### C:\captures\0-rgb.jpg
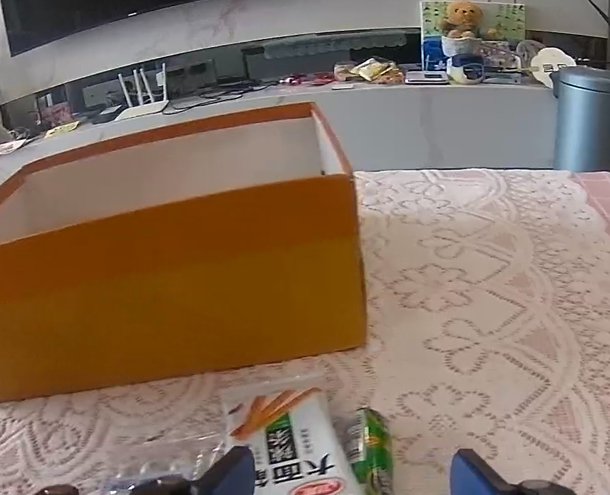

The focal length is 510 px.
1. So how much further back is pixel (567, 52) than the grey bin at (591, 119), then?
0.3 m
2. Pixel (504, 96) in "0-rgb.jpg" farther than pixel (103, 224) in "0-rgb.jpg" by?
1.3 m
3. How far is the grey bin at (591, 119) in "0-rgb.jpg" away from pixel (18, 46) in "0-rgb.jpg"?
2.2 m
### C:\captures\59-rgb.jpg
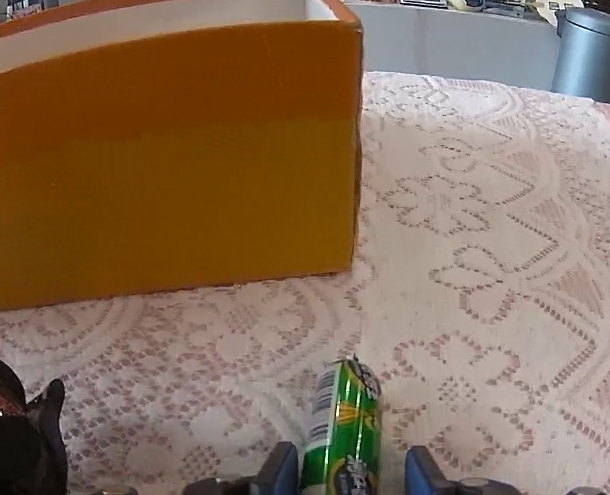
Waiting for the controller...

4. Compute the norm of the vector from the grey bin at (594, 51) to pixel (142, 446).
1.6 m
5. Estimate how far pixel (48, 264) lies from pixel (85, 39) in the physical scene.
0.2 m
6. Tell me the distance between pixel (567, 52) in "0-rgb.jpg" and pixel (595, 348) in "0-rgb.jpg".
1.8 m
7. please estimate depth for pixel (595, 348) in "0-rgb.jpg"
0.3 m
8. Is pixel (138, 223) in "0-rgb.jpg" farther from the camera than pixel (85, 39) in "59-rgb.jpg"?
no
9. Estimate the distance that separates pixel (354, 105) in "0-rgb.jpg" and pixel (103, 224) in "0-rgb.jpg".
1.5 m
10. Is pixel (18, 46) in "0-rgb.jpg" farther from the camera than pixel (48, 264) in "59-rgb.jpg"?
yes
